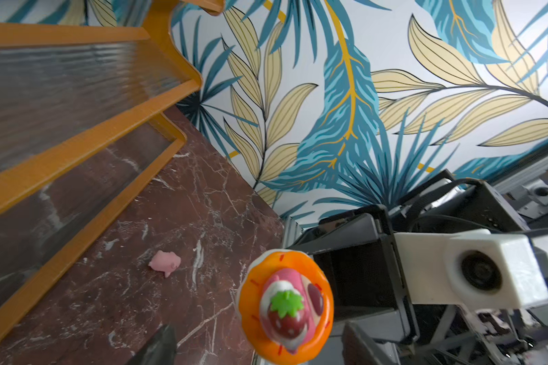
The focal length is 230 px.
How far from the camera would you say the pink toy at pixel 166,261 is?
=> The distance between the lens and the pink toy at pixel 166,261 is 0.373 m.
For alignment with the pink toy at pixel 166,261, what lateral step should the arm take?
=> The left/right displacement of the pink toy at pixel 166,261 relative to the tool tip is 0.148 m to the left.
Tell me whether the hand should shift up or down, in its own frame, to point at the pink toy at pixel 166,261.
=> For pointing at the pink toy at pixel 166,261, the required vertical shift in the gripper's own frame is down.
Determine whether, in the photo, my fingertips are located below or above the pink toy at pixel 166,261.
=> In the photo, the fingertips are below the pink toy at pixel 166,261.
